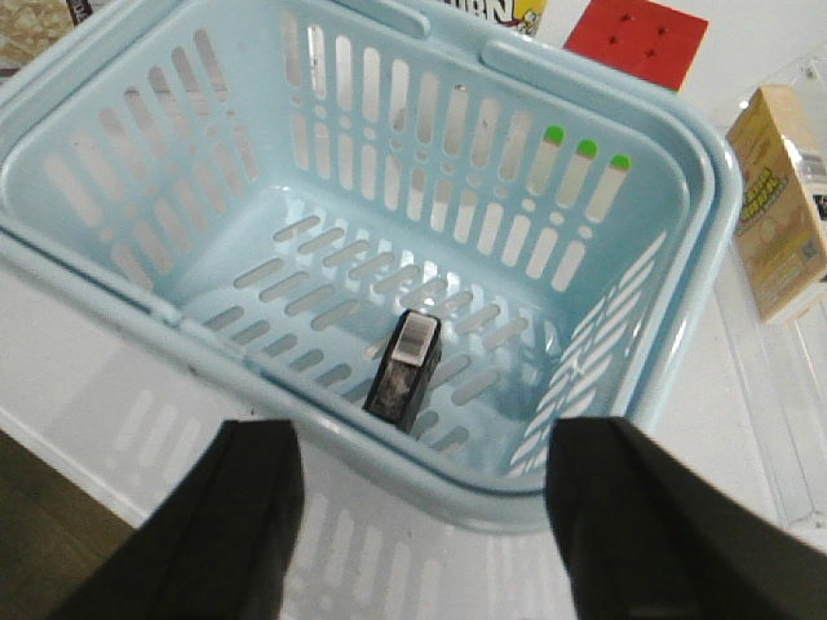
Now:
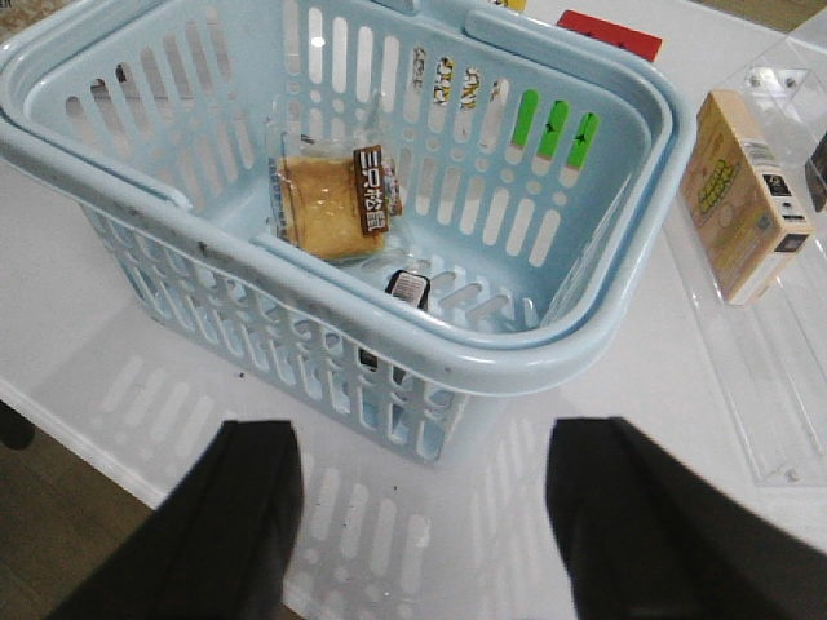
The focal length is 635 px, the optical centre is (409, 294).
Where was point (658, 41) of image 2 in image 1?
[704, 23]
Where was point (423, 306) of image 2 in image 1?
[436, 351]
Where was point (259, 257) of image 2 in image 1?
[251, 388]
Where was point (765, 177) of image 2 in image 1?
[815, 198]
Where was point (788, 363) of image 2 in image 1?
[824, 390]
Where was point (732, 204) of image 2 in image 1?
[775, 220]
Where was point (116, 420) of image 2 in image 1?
[129, 463]
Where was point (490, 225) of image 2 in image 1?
[510, 248]
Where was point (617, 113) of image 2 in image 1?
[651, 157]
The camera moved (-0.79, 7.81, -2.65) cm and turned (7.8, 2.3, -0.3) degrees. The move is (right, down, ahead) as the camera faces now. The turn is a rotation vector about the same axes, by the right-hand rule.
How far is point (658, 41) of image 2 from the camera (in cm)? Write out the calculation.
In image 1: (704, 23)
Lens distortion: small
Without the rotation = (704, 23) rotated by (-7.8, -2.3, 0.3) degrees = (662, 125)
Parallax in y = 125 - 41 = 84 px
Pixels from centre = 125 - 294 = -169 px
Depth = (focal length * move down - pixels from centre * move ahead) / parallax = (635 * 7.81 - (-169) * (-2.65)) / 84 = (4959.35 - 447.85) / 84 = 4511.5 / 84 = 53.7 cm
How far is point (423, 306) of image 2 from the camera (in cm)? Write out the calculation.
In image 1: (436, 351)
Lens distortion: small
Without the rotation = (436, 351) rotated by (-7.8, -2.3, 0.3) degrees = (410, 440)
Parallax in y = 440 - 306 = 134 px
Pixels from centre = 440 - 294 = 146 px
Depth = (focal length * move down - pixels from centre * move ahead) / parallax = (635 * 7.81 - 146 * (-2.65)) / 134 = (4959.35 - (-386.9)) / 134 = 5346.25 / 134 = 39.9 cm
